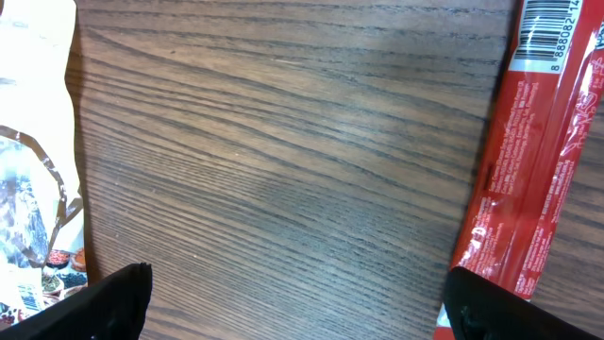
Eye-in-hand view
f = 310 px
- In terms of distance from the camera, by what margin does the surface at (362, 322) exceed the surface at (277, 52)? Answer in inches. Just the number.
= 0.9
- Depth of the surface at (395, 215) from the viewer? Answer in inches. Just the number.
= 5.4
- Tell me the distance between the surface at (461, 39) and the surface at (277, 52). Answer in inches. Just the number.
= 2.9
- How far is the surface at (461, 39) from me, looking through this camera? Answer in inches. Just the number.
= 4.4
- Compute the depth of the surface at (263, 149) in camera coordinates. Answer in inches. Just the number.
= 5.9
- Give me the depth of the surface at (247, 242). Answer in inches. Just the number.
= 6.6
